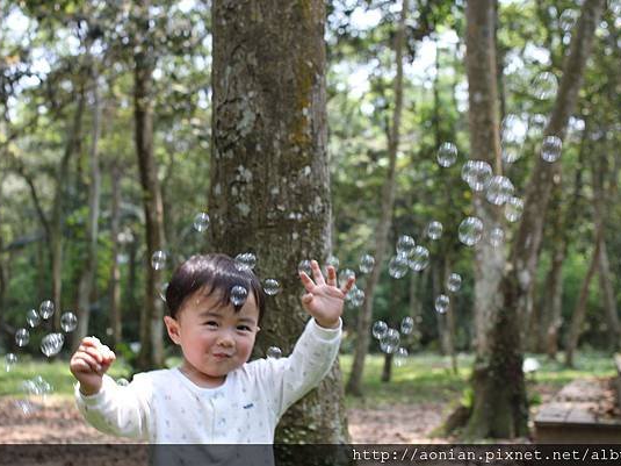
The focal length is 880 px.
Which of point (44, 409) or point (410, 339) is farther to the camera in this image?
point (410, 339)

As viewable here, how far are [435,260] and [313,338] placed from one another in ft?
67.9

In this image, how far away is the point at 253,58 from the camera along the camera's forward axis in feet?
15.1

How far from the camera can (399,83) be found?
13.2 metres

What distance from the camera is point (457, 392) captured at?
645 inches

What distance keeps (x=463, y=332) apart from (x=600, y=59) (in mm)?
21775

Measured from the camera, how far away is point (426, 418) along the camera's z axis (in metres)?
12.2

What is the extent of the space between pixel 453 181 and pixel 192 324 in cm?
1511

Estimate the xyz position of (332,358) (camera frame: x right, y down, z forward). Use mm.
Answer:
(74, 419, 2949)

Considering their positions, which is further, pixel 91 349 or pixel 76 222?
pixel 76 222

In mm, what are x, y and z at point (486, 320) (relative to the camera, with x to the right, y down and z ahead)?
(1725, 851, 8652)

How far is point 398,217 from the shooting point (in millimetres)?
25964

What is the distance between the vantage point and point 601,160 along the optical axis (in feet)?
70.6

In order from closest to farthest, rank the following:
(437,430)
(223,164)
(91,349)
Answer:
(91,349) → (223,164) → (437,430)

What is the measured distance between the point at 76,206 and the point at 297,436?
31.6 metres

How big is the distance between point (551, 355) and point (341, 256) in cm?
693

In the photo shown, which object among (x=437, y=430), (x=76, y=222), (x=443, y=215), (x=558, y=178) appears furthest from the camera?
(x=76, y=222)

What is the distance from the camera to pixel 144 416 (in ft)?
9.42

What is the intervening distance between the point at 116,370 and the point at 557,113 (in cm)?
1216

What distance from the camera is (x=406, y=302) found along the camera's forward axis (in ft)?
124

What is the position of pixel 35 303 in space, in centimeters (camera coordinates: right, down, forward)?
(-1199, 309, 3826)

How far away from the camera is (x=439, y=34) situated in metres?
15.2

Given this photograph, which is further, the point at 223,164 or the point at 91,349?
the point at 223,164
